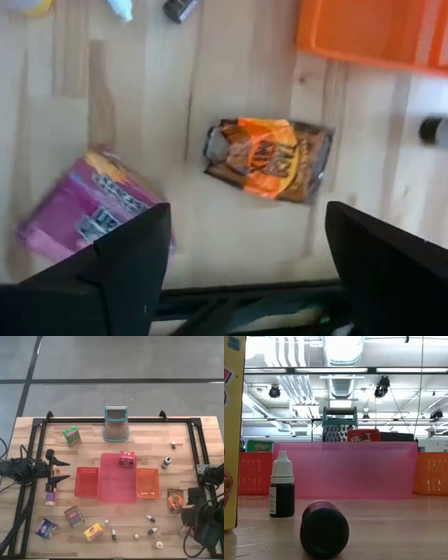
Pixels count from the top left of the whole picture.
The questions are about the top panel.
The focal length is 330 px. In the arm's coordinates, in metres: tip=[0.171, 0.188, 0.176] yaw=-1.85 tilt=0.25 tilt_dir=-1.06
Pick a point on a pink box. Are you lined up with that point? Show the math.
Pink box: pixel (88, 206)
Going straight down, the gripper lands at: (200, 147)
Offset right in the image ≈ -0.068 m
Offset up in the image ≈ -0.010 m
Image right, in the arm's axes = (cos(yaw), sin(yaw)) = (cos(-1.85), sin(-1.85)) = (-0.276, -0.961)
Image up, in the arm's axes = (-sin(yaw), cos(yaw)) = (0.961, -0.276)
Move = offset right · image right + offset up · image up = -0.068 · (-0.276, -0.961) + (-0.010) · (0.961, -0.276) = (0.009, 0.068) m
New position = tip + move = (0.171, 0.188) + (0.009, 0.068) = (0.180, 0.256) m
Distance to move = √(0.009² + 0.068²) = 0.069 m
Lined up (within 0.02 m)? 0.069 ≥ 0.02, so no
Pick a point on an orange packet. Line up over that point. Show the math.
Orange packet: pixel (268, 158)
Going straight down, the gripper lands at: (200, 147)
Offset right in the image ≈ 0.062 m
Offset up in the image ≈ -0.011 m
Image right, in the arm's axes = (cos(yaw), sin(yaw)) = (cos(-1.85), sin(-1.85)) = (-0.276, -0.961)
Image up, in the arm's axes = (-sin(yaw), cos(yaw)) = (0.961, -0.276)
Move = offset right · image right + offset up · image up = 0.062 · (-0.276, -0.961) + (-0.011) · (0.961, -0.276) = (-0.028, -0.057) m
New position = tip + move = (0.171, 0.188) + (-0.028, -0.057) = (0.143, 0.131) m
Distance to move = √((-0.028)² + (-0.057)²) = 0.064 m
Lined up before the move (within 0.02 m)? 0.064 ≥ 0.02, so no
